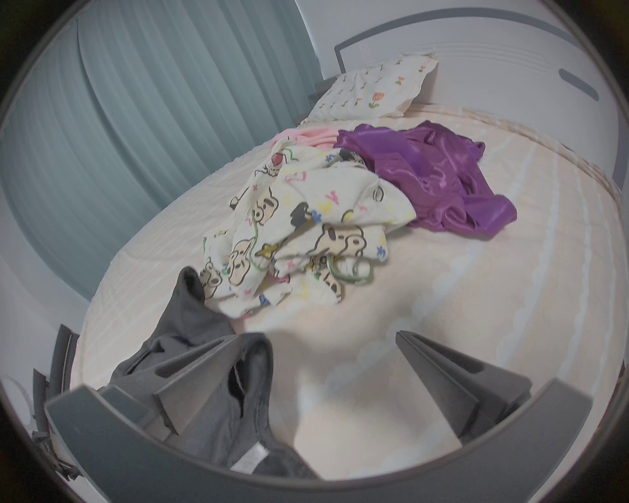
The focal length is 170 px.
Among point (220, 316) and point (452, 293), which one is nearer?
point (452, 293)

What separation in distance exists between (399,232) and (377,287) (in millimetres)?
73

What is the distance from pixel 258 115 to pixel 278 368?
4.844ft

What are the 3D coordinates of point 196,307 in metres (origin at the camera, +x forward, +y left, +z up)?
(0.137, 0.112, -0.053)

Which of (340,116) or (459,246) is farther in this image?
(340,116)

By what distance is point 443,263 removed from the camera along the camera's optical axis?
0.138 metres

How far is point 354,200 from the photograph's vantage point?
12.3 cm

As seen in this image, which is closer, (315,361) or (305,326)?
(315,361)

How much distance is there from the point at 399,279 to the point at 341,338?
0.074m

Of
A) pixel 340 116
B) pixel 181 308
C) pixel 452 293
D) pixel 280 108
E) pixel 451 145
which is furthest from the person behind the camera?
pixel 280 108

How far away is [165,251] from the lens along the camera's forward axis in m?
0.368

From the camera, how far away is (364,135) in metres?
0.148

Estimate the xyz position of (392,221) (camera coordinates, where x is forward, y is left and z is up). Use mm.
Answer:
(133, -65, 25)

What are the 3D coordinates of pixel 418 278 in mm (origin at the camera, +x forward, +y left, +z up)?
(138, -95, -24)

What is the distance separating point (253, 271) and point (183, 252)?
0.295 m

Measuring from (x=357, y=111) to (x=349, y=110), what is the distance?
6.2 centimetres

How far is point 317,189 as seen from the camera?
125 mm

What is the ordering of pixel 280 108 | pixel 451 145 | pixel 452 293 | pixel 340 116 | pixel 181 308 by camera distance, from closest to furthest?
pixel 452 293 → pixel 181 308 → pixel 451 145 → pixel 340 116 → pixel 280 108

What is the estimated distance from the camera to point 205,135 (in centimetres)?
93.7

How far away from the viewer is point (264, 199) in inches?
6.40

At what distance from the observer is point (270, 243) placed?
13.6 cm

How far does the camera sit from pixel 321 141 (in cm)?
21.2

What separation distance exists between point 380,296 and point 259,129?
4.708 feet
